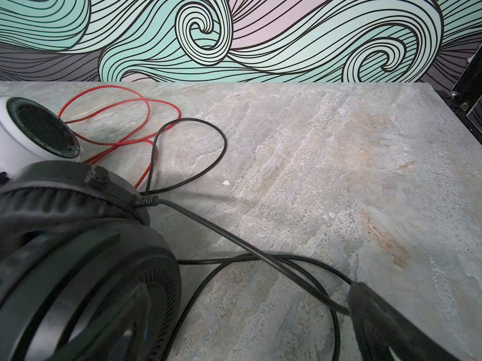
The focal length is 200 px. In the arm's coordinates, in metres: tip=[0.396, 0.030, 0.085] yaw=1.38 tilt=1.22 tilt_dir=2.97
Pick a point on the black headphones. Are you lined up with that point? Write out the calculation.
Black headphones: pixel (64, 229)
Going straight down, the gripper lands at: (251, 327)
Error right in the picture ≈ -0.094 m
Error up in the picture ≈ 0.027 m
Picture right, in the arm's axes = (cos(yaw), sin(yaw)) = (cos(1.38), sin(1.38)) = (0.190, 0.982)
Picture up, in the arm's axes = (-sin(yaw), cos(yaw)) = (-0.982, 0.190)
Move = error right × picture right + error up × picture up = -0.094 × (0.190, 0.982) + 0.027 × (-0.982, 0.190) = (-0.044, -0.087) m
Target = tip + move = (0.396, 0.030) + (-0.044, -0.087) = (0.352, -0.057) m
Distance to move = √((-0.044)² + (-0.087)²) = 0.097 m
Lined up (within 0.02 m)? 0.097 ≥ 0.02, so no
